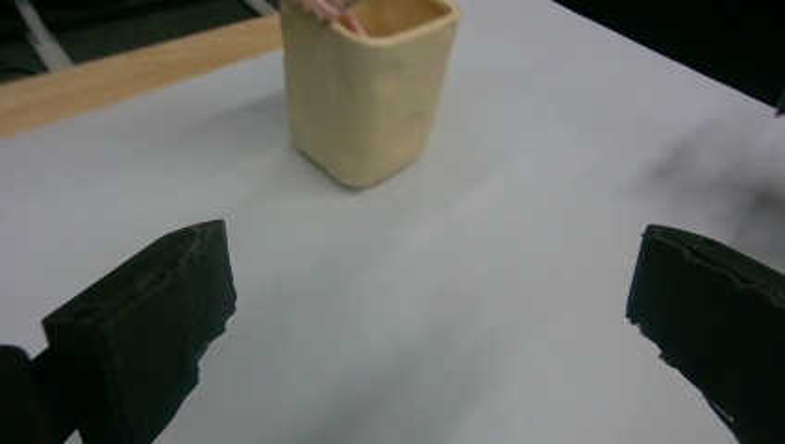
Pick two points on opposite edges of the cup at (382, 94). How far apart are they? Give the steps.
Real span ~ 9.9 cm
Endpoints: (286, 94), (441, 94)
Span in pixels = 441 - 286 = 155 px
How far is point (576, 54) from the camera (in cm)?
45.3
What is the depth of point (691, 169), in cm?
34.9
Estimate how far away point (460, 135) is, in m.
0.334
